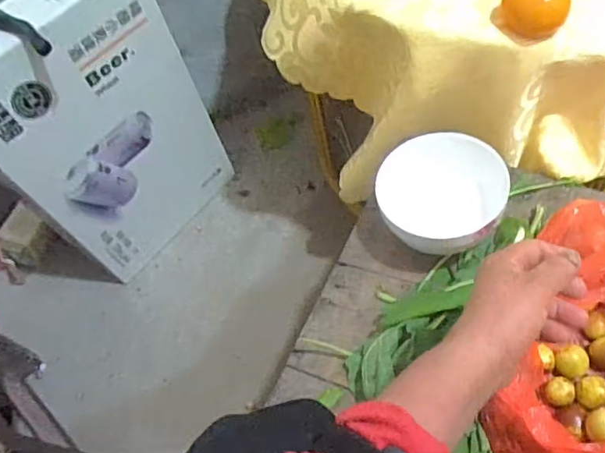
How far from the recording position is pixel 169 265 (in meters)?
0.950

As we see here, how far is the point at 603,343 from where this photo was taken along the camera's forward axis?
0.429 metres

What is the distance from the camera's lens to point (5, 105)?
69.1 centimetres

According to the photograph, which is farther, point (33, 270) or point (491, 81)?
point (33, 270)

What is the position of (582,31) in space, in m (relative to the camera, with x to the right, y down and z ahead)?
(0.276, -0.193, 0.501)

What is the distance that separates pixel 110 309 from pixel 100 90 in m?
0.338

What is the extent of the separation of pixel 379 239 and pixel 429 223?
83 millimetres

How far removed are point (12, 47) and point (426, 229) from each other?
486 mm

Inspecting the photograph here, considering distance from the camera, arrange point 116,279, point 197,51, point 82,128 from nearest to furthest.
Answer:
1. point 82,128
2. point 116,279
3. point 197,51

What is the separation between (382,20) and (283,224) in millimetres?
488

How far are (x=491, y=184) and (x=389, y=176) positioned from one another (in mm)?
99

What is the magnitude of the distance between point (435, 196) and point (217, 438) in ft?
0.935

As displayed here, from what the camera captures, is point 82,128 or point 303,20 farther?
point 82,128

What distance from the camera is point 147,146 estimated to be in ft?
2.821

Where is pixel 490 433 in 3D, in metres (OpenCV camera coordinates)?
(0.156, 0.174, 0.406)

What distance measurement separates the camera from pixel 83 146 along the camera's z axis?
0.783 meters

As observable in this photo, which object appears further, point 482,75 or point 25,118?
point 25,118

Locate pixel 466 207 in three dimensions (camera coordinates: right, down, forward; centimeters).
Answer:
(15.5, -1.8, 48.5)

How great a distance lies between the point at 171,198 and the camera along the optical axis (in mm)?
948

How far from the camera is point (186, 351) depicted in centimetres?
88.4

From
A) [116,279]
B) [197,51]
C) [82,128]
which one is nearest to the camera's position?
[82,128]

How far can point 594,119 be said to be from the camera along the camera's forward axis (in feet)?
1.751

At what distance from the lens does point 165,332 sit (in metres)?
0.891
